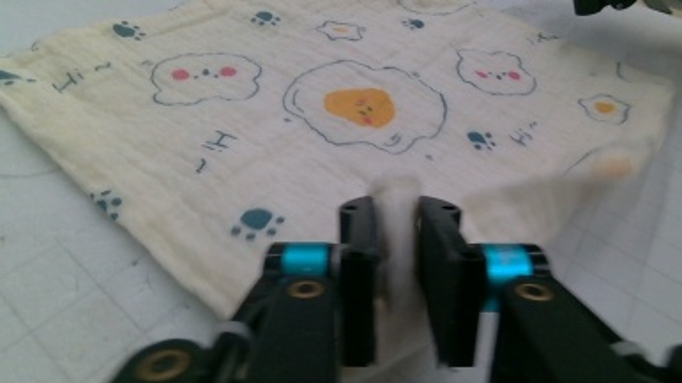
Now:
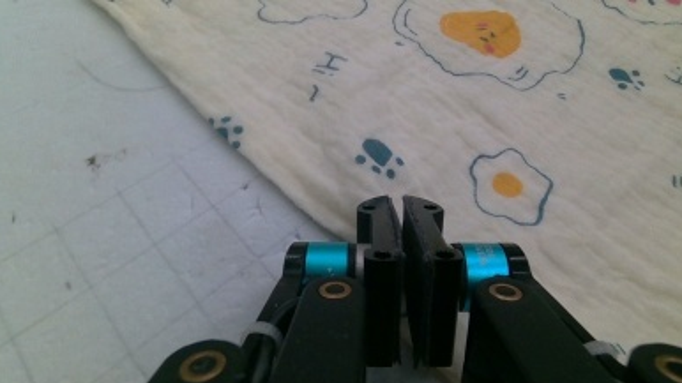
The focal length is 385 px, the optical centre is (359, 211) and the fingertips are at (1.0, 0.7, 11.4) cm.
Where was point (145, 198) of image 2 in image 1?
[23, 285]
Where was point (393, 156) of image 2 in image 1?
[274, 217]
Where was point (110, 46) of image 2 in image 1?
out of view
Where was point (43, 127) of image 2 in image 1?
out of view
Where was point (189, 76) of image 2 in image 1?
[73, 154]
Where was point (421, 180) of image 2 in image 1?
[300, 236]
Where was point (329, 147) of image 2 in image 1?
[207, 218]
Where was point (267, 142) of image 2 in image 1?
[145, 210]
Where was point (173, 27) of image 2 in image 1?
[63, 110]
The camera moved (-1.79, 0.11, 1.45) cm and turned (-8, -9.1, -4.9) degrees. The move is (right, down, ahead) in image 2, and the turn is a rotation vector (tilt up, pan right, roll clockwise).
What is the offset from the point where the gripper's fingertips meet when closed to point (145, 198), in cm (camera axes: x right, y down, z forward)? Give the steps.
In image 1: (23, 285)
Lens distortion: small
Without the rotation = (23, 285) rotated by (8, 9.1, 4.9) degrees = (119, 202)
Parallax in x = 119 - 145 = -26 px
Pixels from centre = 119 - 359 = -240 px
Depth = (focal length * move right - pixels from centre * move ahead) / parallax = (385 * (-1.79) - (-240) * 1.45) / (-26) = (-689.15 - (-348)) / (-26) = -341.15 / (-26) = 13.1 cm
Right of the camera = (x - centre x) * depth / focal length = (145 - 359) * 13.1 / 385 = -7.3 cm
Down from the camera = (y - centre y) * depth / focal length = (198 - 211) * 13.1 / 385 = -0.4 cm
Offset = (right, down, depth) - fingertips = (-7.3, -0.4, 13.1) - (1.0, 0.7, 11.4) = (-8.3, -1.1, 1.7) cm
Between the fingers? no
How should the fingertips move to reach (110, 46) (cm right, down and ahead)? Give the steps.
In image 1: out of view, so can't triangulate
Depth by eye ~ 15.9 cm
Right of the camera = (x - centre x) * depth / focal length = (110 - 359) * 15.9 / 385 = -10.3 cm
Down from the camera = (y - centre y) * depth / focal length = (46 - 211) * 15.9 / 385 = -6.8 cm
Offset = (right, down, depth) - fingertips = (-10.3, -6.8, 15.9) - (1.0, 0.7, 11.4) = (-11.3, -7.5, 4.5) cm
Between the fingers? no
